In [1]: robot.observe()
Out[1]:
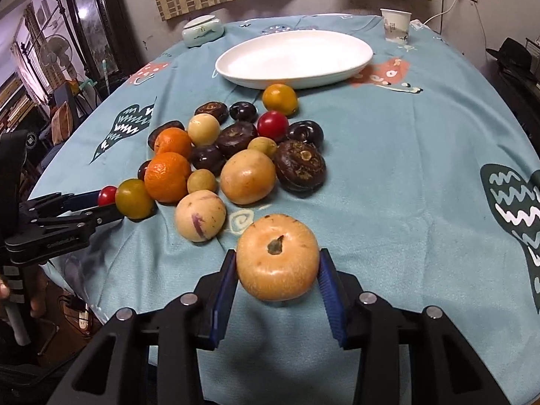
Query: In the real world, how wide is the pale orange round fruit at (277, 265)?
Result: 0.042 m
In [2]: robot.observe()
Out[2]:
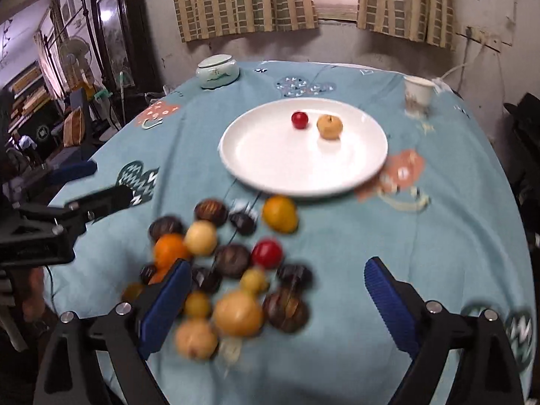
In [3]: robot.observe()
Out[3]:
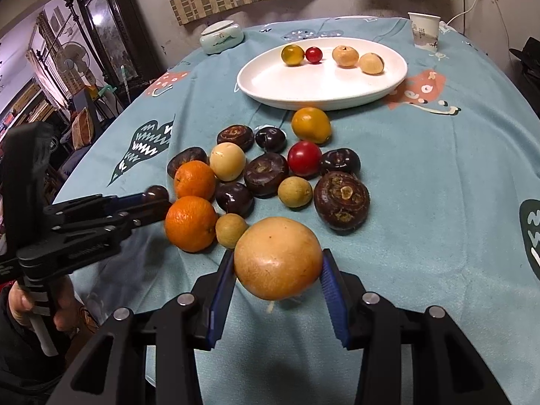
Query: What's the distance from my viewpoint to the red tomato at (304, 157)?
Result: 0.194 m
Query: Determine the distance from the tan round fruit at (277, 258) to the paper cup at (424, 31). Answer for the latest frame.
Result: 0.502 m
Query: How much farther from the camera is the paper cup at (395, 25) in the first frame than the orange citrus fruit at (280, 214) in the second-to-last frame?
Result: 0.097 m
